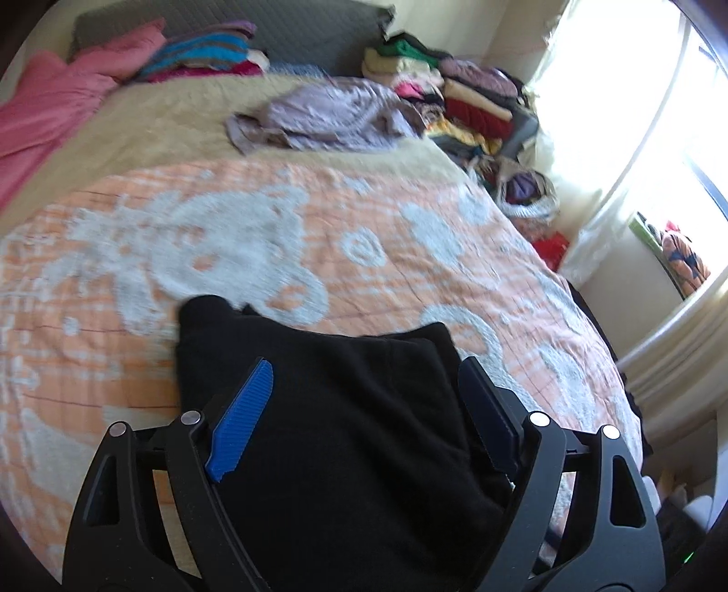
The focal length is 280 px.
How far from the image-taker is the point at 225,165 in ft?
1.251

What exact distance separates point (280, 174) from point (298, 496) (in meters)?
0.425

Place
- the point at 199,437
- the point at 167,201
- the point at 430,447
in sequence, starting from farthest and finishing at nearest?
the point at 167,201
the point at 430,447
the point at 199,437

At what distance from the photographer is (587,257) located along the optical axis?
1.147m

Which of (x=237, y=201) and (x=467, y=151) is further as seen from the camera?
(x=467, y=151)

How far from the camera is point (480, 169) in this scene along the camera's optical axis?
1317mm

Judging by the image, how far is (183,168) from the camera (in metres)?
0.338

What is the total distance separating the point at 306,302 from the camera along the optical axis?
271mm

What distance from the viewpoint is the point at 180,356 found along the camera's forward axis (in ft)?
0.508

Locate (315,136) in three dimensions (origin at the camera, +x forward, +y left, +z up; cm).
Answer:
(52.1, 10.1, 32.3)

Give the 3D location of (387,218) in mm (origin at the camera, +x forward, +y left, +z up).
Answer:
(409, -37, 107)

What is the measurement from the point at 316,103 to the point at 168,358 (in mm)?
589

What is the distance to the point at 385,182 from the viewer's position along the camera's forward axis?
0.488m

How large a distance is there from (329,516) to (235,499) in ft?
0.183

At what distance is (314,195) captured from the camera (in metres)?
0.388

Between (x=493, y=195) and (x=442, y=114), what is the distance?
1.720 feet

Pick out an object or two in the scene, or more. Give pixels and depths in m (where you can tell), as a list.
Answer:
- bright window [646, 137]
- crumpled lilac garment [327, 113]: 0.545 m
- black garment [346, 410]: 0.169 m

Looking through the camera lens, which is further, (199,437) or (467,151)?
(467,151)
